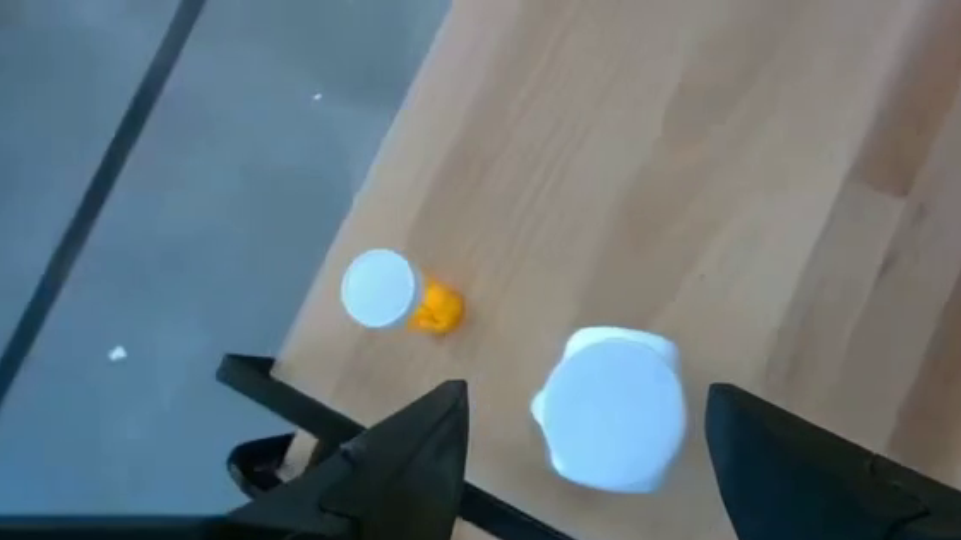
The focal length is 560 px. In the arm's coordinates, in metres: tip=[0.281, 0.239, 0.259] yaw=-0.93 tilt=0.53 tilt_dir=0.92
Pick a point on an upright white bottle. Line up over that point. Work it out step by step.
Upright white bottle: at (612, 408)
Going straight down, the gripper lands at: (611, 408)
Gap right in the image ≈ 0.000 m
Gap up in the image ≈ 0.000 m
Image right, in the arm's axes = (cos(yaw), sin(yaw)) = (cos(-0.93), sin(-0.93)) = (0.598, -0.802)
Image up, in the arm's axes = (-sin(yaw), cos(yaw)) = (0.802, 0.598)
Move = gap right × image right + gap up × image up = 0.000 × (0.598, -0.802) + 0.000 × (0.802, 0.598) = (0.000, 0.000) m
Goal = tip + move = (0.281, 0.239) + (0.000, 0.000) = (0.281, 0.239) m
Distance to move = √(0.000² + 0.000²) = 0.000 m
Lined up before moving (within 0.02 m)? 0.000 < 0.02, so yes
